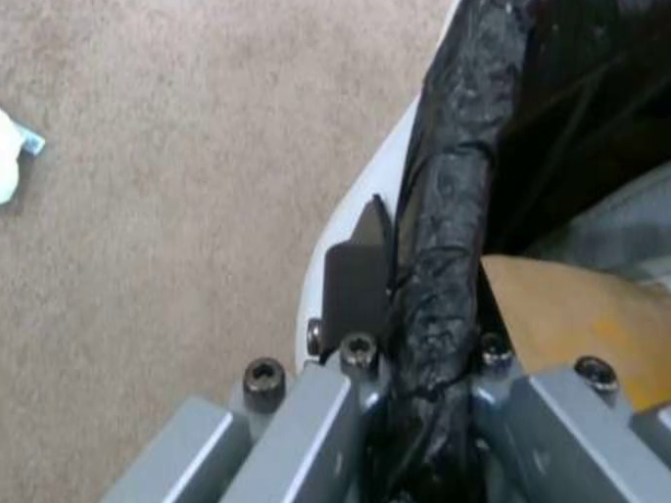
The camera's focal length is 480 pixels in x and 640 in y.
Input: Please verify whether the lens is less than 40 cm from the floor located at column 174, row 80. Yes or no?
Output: No.
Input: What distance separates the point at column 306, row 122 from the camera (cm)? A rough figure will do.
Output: 56 cm.
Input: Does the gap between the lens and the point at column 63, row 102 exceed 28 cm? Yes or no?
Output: Yes.
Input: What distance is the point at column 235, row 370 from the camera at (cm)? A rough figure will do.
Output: 44 cm.
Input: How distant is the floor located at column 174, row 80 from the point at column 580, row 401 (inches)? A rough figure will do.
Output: 21 in.
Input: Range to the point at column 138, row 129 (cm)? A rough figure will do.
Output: 51 cm.
